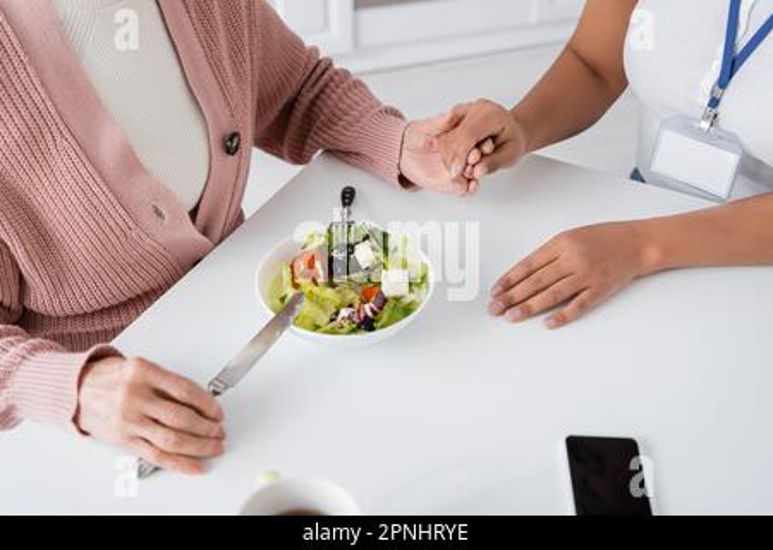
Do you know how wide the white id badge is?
10 cm
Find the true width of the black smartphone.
7 cm
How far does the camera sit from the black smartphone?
105 cm
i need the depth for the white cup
95 cm
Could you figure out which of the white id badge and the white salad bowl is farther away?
The white id badge
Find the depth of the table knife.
111 cm
